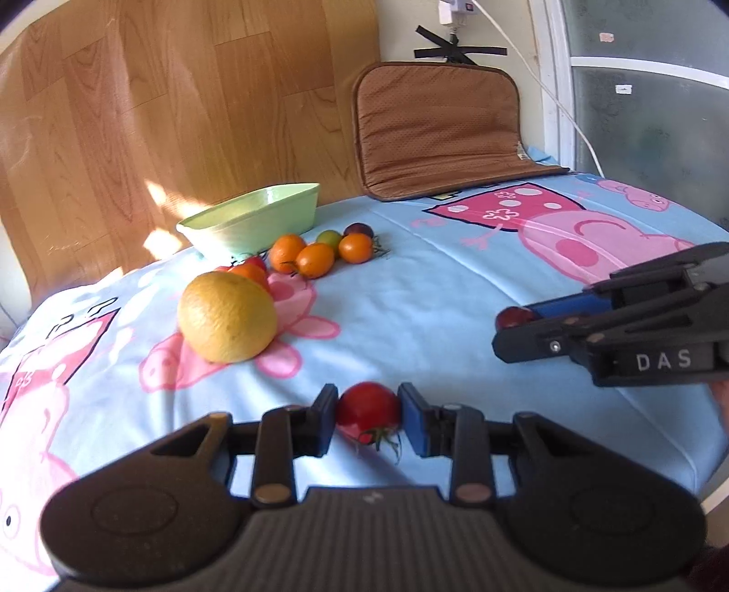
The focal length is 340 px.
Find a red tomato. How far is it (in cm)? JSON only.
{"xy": [368, 410], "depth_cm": 14.0}
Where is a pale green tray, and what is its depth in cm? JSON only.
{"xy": [241, 227], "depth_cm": 34.5}
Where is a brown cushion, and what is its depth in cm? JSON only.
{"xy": [433, 128], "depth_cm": 55.7}
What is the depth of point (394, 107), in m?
0.51
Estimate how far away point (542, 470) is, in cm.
6.1
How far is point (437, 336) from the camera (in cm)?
20.9
